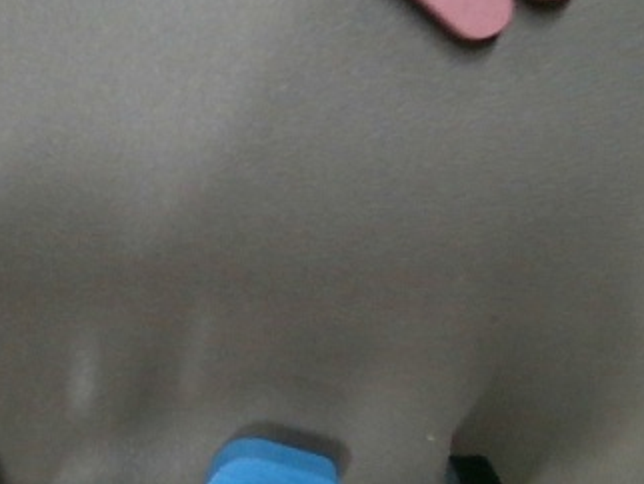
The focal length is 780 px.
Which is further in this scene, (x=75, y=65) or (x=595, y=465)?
(x=595, y=465)

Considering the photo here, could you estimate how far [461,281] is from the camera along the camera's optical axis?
0.143 m

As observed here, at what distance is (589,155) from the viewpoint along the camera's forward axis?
0.454ft

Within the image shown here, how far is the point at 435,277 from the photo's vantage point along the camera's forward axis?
14.2cm

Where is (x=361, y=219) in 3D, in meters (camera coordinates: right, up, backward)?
(0.007, 0.004, -0.139)

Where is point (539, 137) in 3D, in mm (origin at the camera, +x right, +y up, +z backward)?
(38, 19, -137)

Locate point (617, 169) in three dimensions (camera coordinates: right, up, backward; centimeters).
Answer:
(5.2, 1.3, -13.9)

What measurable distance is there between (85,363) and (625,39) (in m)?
0.112

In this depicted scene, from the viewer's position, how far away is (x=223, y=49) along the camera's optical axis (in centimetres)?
13.1

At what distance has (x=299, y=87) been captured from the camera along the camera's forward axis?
13.3 cm

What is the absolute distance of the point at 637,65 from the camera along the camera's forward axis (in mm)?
135

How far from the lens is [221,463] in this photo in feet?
0.474

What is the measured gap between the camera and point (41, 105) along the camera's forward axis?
0.433ft

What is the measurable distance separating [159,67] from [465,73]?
5.3cm

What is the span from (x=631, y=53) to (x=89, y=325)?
0.108 metres

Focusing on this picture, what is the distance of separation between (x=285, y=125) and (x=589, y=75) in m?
0.053

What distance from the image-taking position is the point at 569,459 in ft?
0.498

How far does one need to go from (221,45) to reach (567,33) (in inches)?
2.34

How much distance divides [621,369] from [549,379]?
0.044 ft
